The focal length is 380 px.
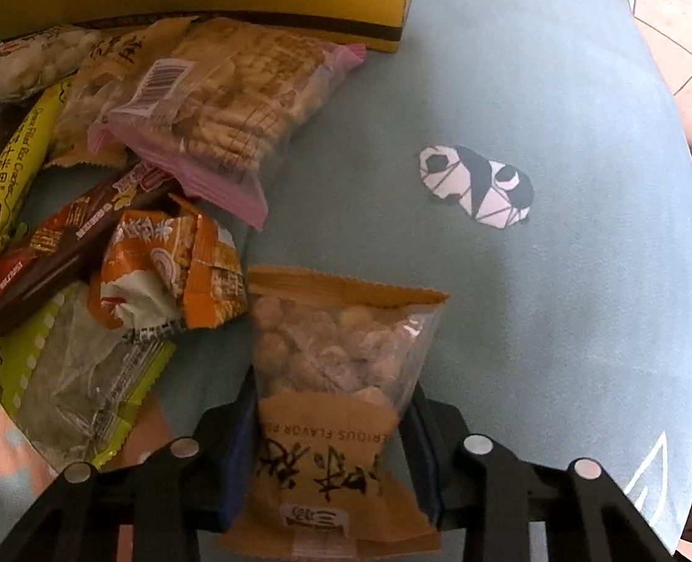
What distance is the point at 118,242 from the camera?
0.105 m

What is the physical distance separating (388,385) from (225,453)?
44mm

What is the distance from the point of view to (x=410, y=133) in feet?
0.496

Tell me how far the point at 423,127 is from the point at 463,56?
0.057 meters

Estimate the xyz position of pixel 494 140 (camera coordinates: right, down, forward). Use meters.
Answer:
(0.066, -0.062, 0.151)

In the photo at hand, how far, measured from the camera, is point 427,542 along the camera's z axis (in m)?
0.088

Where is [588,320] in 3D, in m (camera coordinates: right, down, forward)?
(0.098, 0.016, 0.130)

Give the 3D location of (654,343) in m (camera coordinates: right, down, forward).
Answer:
(0.138, 0.028, 0.127)

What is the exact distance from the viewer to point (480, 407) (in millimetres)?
123

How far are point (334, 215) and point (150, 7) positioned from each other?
163 millimetres

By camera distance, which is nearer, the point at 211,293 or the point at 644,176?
the point at 211,293

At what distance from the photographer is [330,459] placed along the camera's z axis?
0.289ft

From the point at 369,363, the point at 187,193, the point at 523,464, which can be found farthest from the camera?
the point at 187,193

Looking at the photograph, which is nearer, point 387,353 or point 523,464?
point 523,464

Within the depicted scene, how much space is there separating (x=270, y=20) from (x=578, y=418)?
0.227 m

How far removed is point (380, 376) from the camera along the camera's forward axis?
9.4 cm

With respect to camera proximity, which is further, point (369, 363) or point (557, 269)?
point (557, 269)

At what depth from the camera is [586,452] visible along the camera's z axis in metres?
0.116

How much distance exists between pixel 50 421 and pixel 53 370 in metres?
0.021

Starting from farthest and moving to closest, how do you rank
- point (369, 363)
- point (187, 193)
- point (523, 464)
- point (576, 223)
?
point (576, 223) > point (187, 193) > point (369, 363) > point (523, 464)

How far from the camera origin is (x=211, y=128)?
11.4 cm

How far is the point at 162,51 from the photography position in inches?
5.23

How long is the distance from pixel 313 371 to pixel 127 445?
0.272 ft
